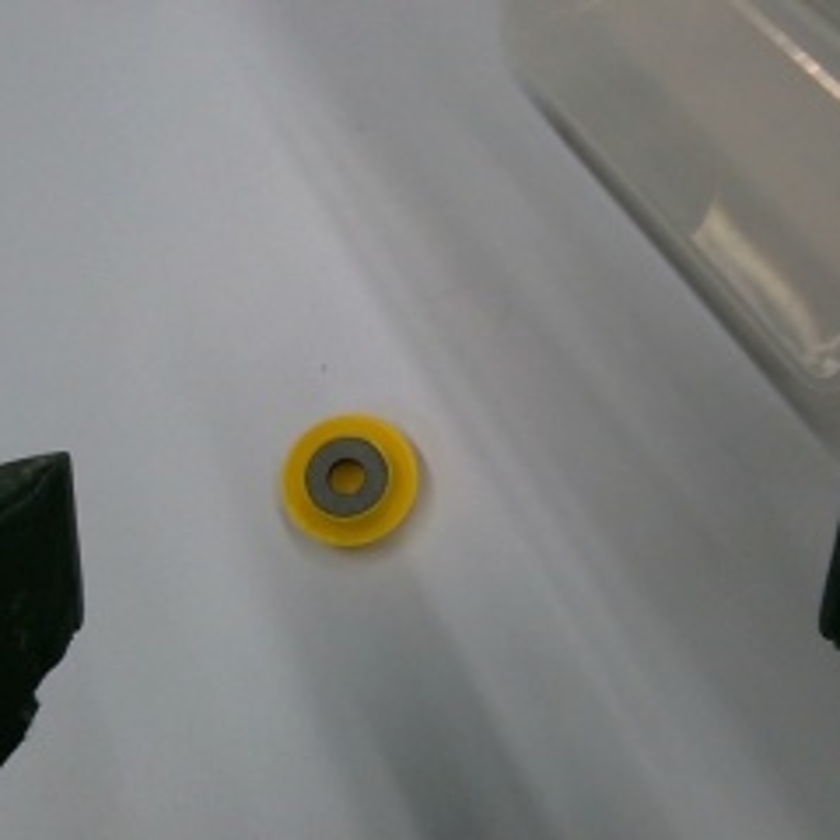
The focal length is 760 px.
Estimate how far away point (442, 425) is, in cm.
17.2
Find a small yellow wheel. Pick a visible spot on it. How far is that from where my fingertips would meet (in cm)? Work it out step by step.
Where the fingertips would meet: at (433, 464), depth: about 11.2 cm
Small yellow wheel: at (351, 474), depth: about 16.8 cm
Ahead = object depth - fingertip depth = 16.8 - 11.2 = 5.6 cm
Right of the fingertips: about -1.4 cm
Down from the fingertips: about 0.6 cm
Total distance = sqrt(ahead^2 + right^2 + down^2) = sqrt(5.6^2 + (-1.4)^2 + 0.6^2) = 5.8 cm
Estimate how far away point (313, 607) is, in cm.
16.1
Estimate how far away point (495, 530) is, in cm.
16.2
